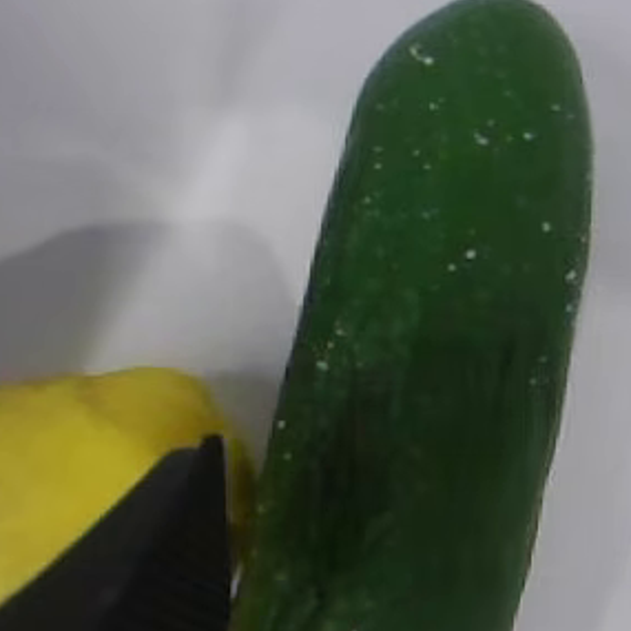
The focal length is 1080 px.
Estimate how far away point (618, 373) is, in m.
0.175
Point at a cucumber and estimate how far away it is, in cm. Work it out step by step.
Location: (395, 521)
Edges: (278, 412), (545, 476)
Apparent size = sqrt((545 - 278)**2 + (476 - 412)**2) = 275 px
True size ~ 3.8 cm
Distance = focal length * true size / apparent size = 1080 * 3.8 / 275 = 14.9 cm
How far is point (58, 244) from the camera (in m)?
0.190
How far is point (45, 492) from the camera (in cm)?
14.2
